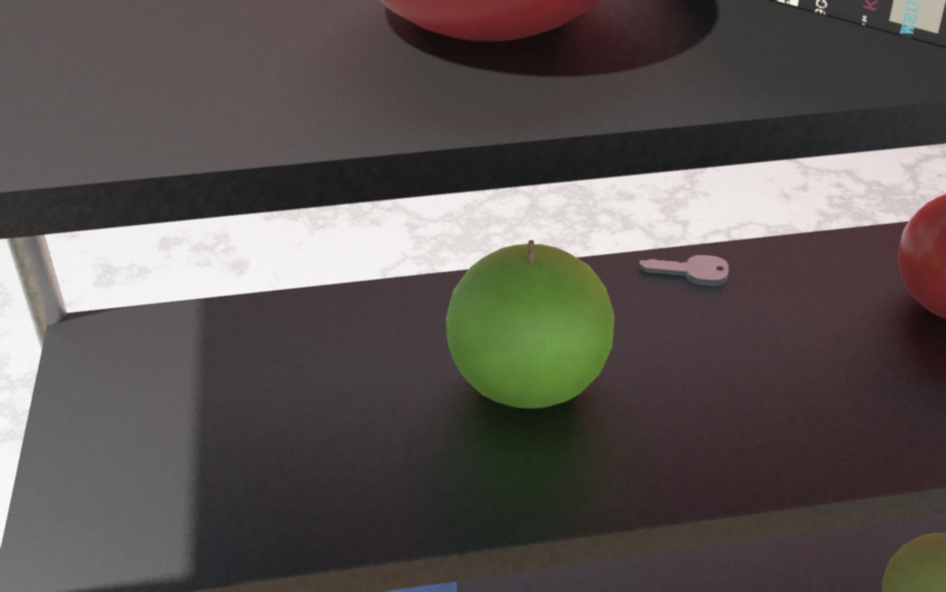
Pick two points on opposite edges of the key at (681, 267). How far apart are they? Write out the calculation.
Real span ≈ 4.1 cm
Edges: (640, 264), (727, 272)
Span in pixels = √((727 − 640)² + (272 − 264)²) = 87 px
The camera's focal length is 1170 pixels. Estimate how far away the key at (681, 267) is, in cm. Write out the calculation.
Distance from the camera = focal length × real span ÷ span in pixels = 1170 × 4.1 ÷ 87 = 55.1 cm
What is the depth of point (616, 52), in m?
0.373
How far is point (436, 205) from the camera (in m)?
2.379
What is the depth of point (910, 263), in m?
0.518
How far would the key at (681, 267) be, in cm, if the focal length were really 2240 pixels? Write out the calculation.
Distance from the camera = focal length × real span ÷ span in pixels = 2240 × 4.1 ÷ 87 = 105.6 cm
